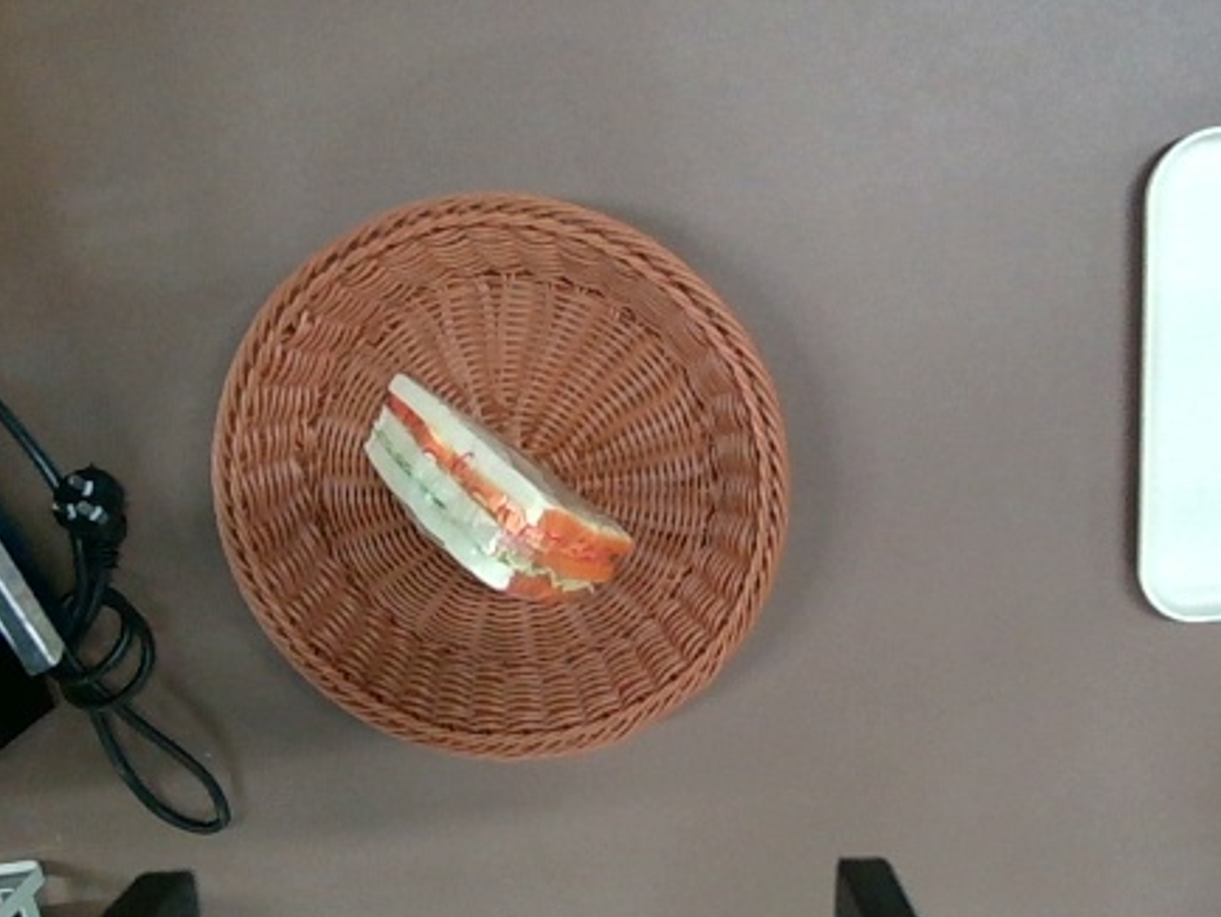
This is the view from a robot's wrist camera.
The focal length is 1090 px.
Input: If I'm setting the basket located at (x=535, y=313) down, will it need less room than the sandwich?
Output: no
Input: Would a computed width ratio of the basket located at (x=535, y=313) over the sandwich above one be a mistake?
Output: no
